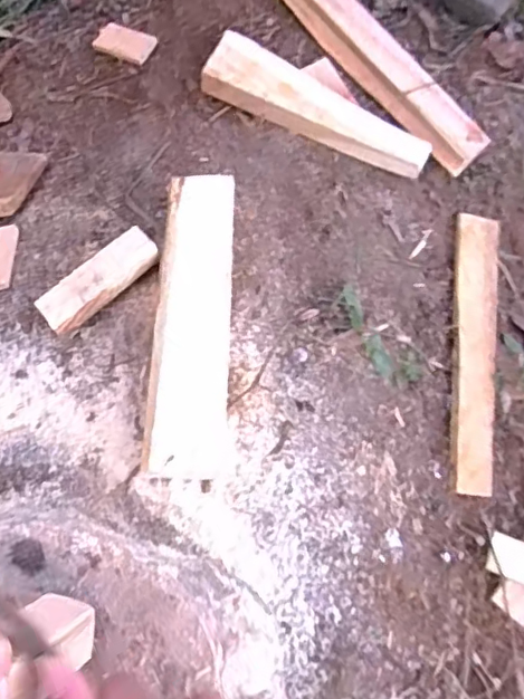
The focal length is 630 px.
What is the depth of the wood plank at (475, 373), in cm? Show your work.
Edges: (477, 215), (472, 496)
Actual size ≈ 28.8 cm
Size in the image = √((477 − 472)² + (496 − 215)²) = 281 px
Depth = focal length × actual size ÷ size in the image = 630 × 28.8 ÷ 281 = 64.6 cm
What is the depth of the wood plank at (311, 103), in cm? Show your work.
Edges: (208, 58), (424, 166)
Actual size ≈ 25.5 cm
Size in the image = √((424 − 208)² + (166 − 58)²) = 241 px
Depth = focal length × actual size ÷ size in the image = 630 × 25.5 ÷ 241 = 66.7 cm
